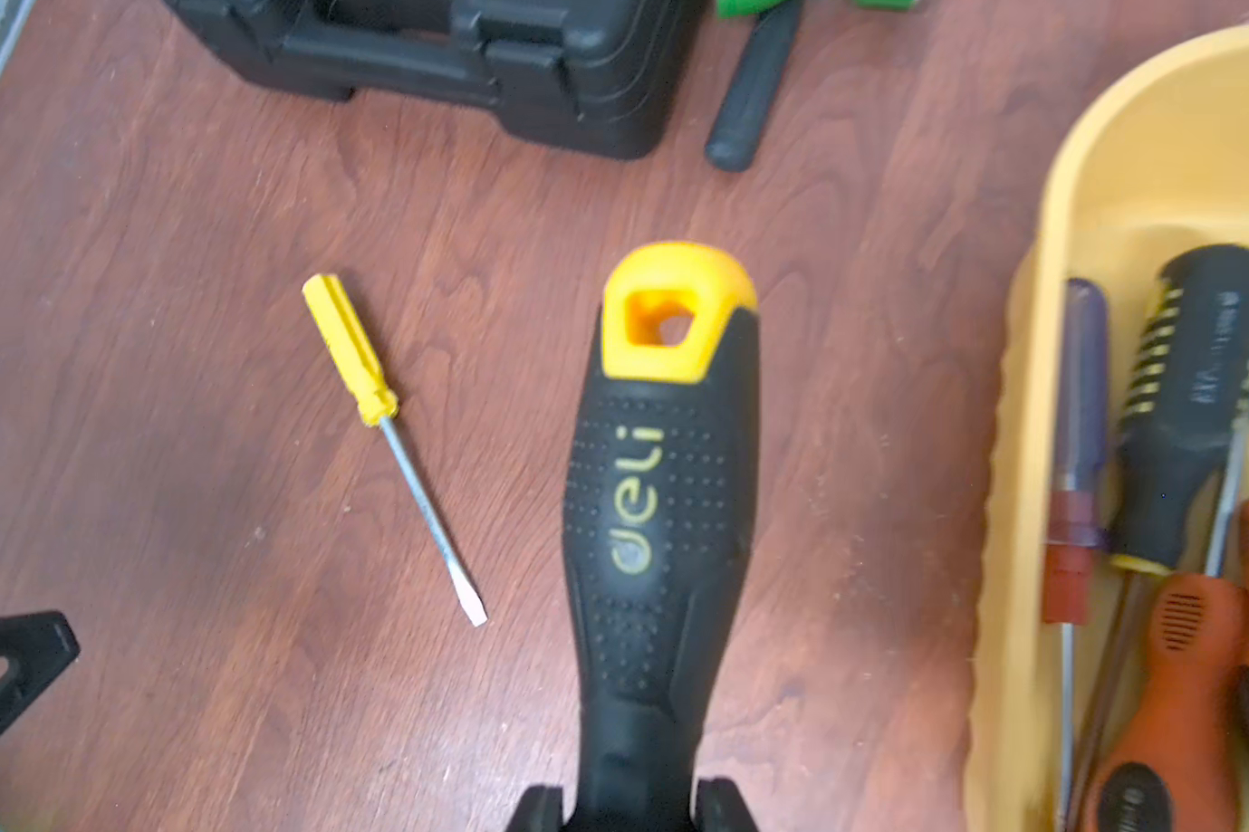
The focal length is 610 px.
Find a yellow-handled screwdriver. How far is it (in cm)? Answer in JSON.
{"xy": [326, 297], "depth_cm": 26.9}
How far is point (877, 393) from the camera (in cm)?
22.4
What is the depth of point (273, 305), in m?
0.294
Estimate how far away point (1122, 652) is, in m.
0.186
